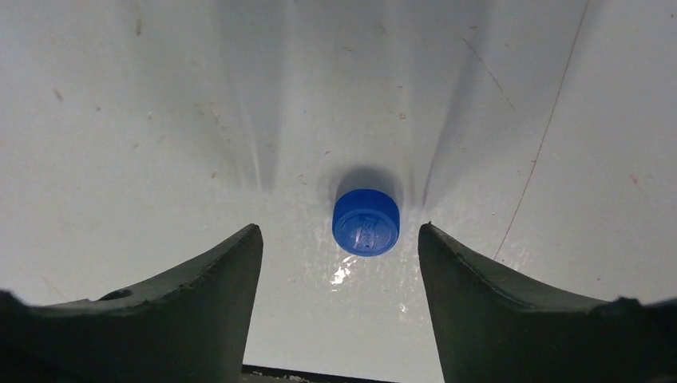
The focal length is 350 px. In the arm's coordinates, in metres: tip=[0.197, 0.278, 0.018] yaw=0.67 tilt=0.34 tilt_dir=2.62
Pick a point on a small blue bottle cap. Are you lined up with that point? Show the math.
Small blue bottle cap: at (365, 225)
Going straight down, the gripper lands at: (339, 233)
Offset right in the image ≈ 0.011 m
Offset up in the image ≈ 0.004 m
Image right, in the arm's axes = (cos(yaw), sin(yaw)) = (cos(0.67), sin(0.67)) = (0.784, 0.621)
Image up, in the arm's axes = (-sin(yaw), cos(yaw)) = (-0.621, 0.784)
Move = offset right × image right + offset up × image up = 0.011 × (0.784, 0.621) + 0.004 × (-0.621, 0.784) = (0.006, 0.010) m
New position = tip + move = (0.197, 0.278) + (0.006, 0.010) = (0.203, 0.288) m
Distance to move = √(0.006² + 0.010²) = 0.012 m
Lined up (within 0.02 m)? 0.012 < 0.02, so yes
